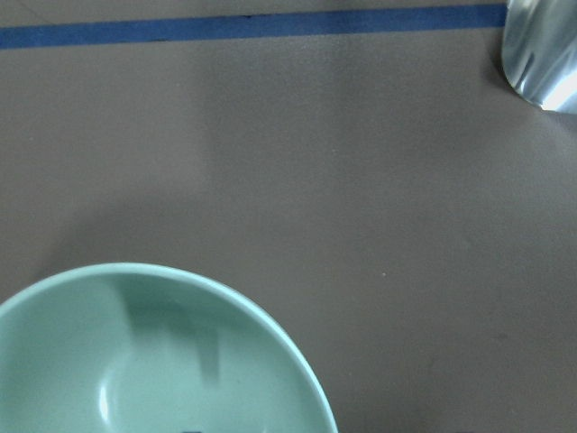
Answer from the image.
depth at the spot at [232, 71] = 7.3in
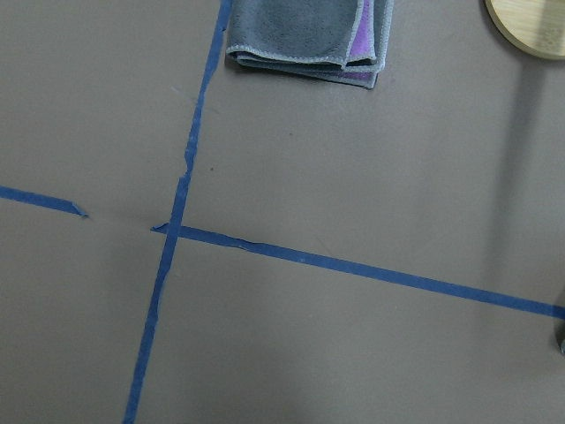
depth at the spot at [516, 219] = 13.8in
